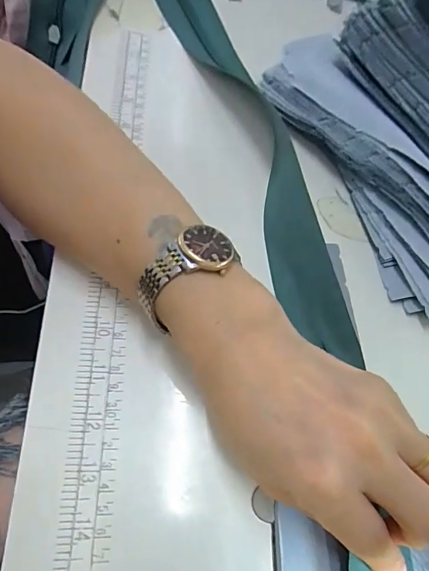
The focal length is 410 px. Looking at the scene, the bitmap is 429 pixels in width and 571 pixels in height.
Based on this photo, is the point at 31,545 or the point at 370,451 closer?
the point at 370,451

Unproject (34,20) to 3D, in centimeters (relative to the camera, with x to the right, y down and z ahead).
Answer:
(-14.4, -20.9, 40.8)

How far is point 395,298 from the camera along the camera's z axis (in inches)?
10.29

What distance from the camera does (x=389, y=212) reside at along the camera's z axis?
0.937 ft

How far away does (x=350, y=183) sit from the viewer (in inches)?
12.06

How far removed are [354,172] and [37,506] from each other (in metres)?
0.282

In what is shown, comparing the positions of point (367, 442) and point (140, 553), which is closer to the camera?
point (367, 442)

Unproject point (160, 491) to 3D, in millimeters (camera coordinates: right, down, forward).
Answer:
(-27, 102, 188)

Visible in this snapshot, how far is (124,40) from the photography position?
1.217 feet

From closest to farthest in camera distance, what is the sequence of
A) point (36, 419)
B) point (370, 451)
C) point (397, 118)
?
point (370, 451) → point (36, 419) → point (397, 118)

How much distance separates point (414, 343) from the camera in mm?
253

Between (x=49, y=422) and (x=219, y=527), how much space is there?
9.9 cm

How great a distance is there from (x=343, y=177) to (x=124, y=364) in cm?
20.5

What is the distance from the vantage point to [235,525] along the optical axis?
18.1 centimetres

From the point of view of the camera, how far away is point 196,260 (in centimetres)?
20.4

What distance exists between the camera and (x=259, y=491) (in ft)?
0.620

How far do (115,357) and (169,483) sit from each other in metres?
0.074

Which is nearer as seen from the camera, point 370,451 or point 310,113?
point 370,451

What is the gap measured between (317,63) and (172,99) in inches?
4.40

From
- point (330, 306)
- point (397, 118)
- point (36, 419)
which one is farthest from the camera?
point (397, 118)

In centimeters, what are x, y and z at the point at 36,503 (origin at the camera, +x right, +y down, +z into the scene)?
(-8.2, 10.1, 18.1)

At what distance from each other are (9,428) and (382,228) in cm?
35.0

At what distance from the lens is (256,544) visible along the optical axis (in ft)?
0.583
